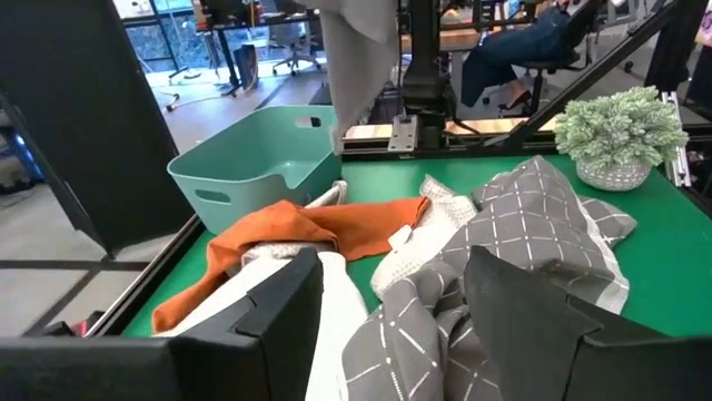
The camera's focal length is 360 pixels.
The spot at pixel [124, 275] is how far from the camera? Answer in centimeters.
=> I'd estimate 183.7 cm.
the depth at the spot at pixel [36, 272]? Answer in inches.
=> The depth is 78.1 in.
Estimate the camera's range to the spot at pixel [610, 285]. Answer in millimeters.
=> The depth is 353 mm.
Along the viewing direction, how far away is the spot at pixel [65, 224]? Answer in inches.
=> 93.9 in, roughly.
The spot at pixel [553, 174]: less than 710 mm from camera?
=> Yes
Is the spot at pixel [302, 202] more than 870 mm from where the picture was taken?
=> No
